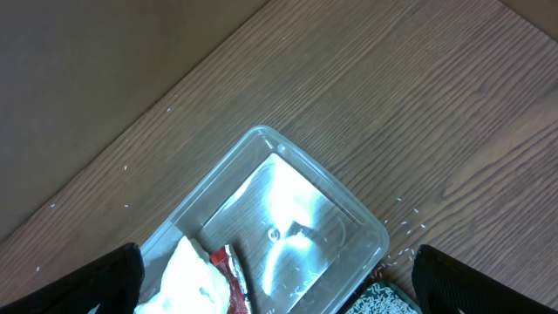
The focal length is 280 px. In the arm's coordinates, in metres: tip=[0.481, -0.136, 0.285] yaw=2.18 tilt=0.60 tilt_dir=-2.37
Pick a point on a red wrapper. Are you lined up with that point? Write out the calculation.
Red wrapper: at (223, 256)
Where the gripper would land, going straight down: (301, 217)
Gap right in the image ≈ -0.099 m
Gap up in the image ≈ -0.049 m
Image right, in the arm's axes = (cos(yaw), sin(yaw)) = (cos(2.18), sin(2.18)) = (-0.572, 0.820)
Image up, in the arm's axes = (-sin(yaw), cos(yaw)) = (-0.820, -0.572)
Move = gap right × image right + gap up × image up = -0.099 × (-0.572, 0.820) + (-0.049) × (-0.820, -0.572) = (0.097, -0.053) m
Target = tip + move = (0.481, -0.136) + (0.097, -0.053) = (0.578, -0.189) m
Distance to move = √(0.097² + (-0.053)²) = 0.111 m
Lined up (within 0.02 m)? 0.111 ≥ 0.02, so no
